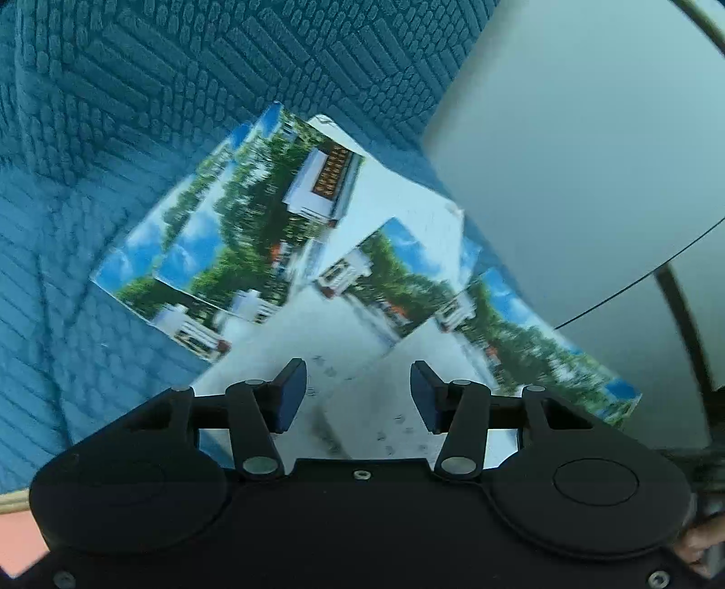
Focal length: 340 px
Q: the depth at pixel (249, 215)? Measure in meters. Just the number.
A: 0.205
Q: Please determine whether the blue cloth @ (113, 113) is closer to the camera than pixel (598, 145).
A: yes
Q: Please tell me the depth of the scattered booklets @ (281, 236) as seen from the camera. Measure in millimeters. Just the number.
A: 208
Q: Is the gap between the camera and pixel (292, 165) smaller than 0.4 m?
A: yes
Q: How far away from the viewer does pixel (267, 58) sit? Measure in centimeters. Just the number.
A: 19.1
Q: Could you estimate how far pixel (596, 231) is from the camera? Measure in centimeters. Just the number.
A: 30.0
